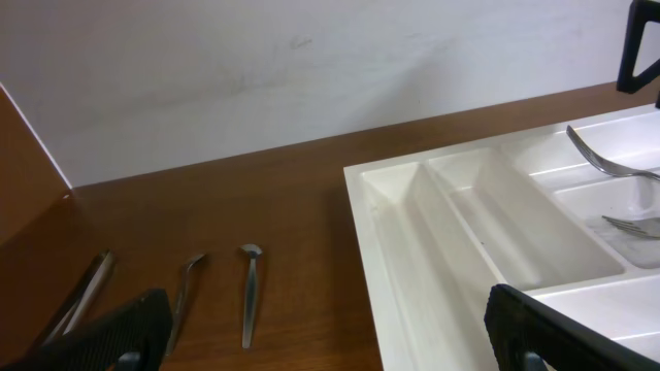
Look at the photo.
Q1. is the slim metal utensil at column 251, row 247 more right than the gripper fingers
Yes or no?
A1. no

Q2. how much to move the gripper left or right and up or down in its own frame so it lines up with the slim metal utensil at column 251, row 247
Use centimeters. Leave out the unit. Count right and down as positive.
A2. [-9.5, 16.6]

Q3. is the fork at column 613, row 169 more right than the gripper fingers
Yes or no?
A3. yes

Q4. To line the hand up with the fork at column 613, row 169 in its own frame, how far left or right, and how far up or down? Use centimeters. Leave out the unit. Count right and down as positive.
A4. [32.8, 8.0]

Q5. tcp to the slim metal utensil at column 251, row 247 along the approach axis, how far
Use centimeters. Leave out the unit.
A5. 25.1

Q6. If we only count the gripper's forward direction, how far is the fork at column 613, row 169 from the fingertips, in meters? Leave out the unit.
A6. 0.285

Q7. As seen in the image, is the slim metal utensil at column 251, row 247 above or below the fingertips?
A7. above

